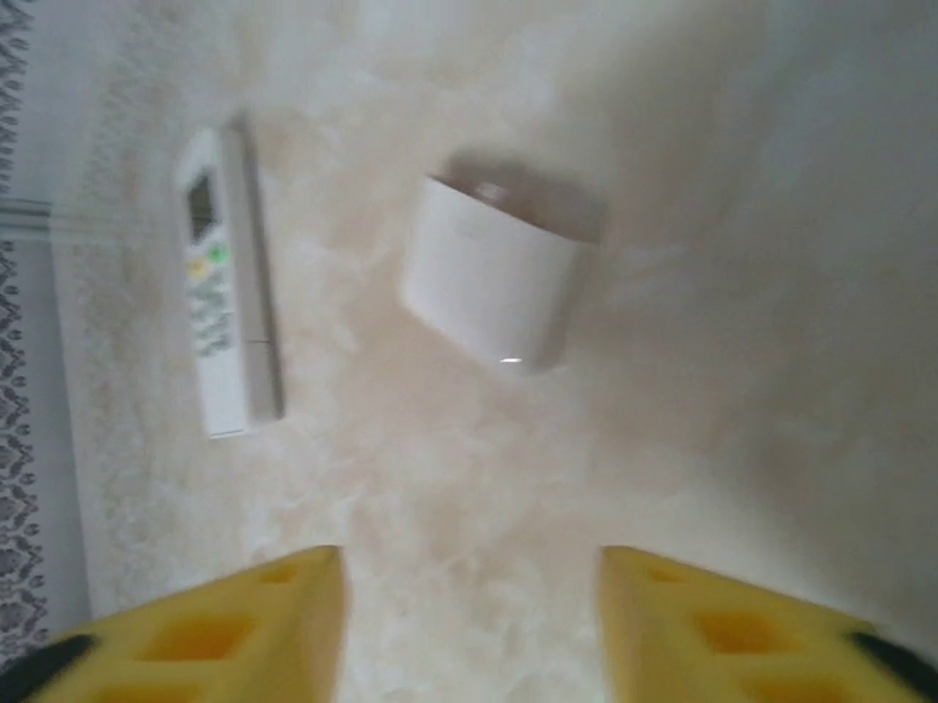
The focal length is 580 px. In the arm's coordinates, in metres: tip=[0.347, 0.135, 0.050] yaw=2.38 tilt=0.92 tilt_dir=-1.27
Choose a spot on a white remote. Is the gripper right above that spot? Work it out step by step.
White remote: pixel (229, 303)
Going straight down, the gripper lands at: (624, 517)
Offset right in the image ≈ -0.175 m
Offset up in the image ≈ 0.050 m
Image right, in the arm's axes = (cos(yaw), sin(yaw)) = (cos(2.38), sin(2.38)) = (-0.724, 0.690)
Image up, in the arm's axes = (-sin(yaw), cos(yaw)) = (-0.690, -0.724)
Move = offset right * image right + offset up * image up = -0.175 * (-0.724, 0.690) + 0.050 * (-0.690, -0.724) = (0.092, -0.157) m
New position = tip + move = (0.347, 0.135) + (0.092, -0.157) = (0.439, -0.022) m
Length of the move = sqrt(0.092^2 + (-0.157)^2) = 0.182 m
Lined up (within 0.02 m)? 0.182 >= 0.02, so no
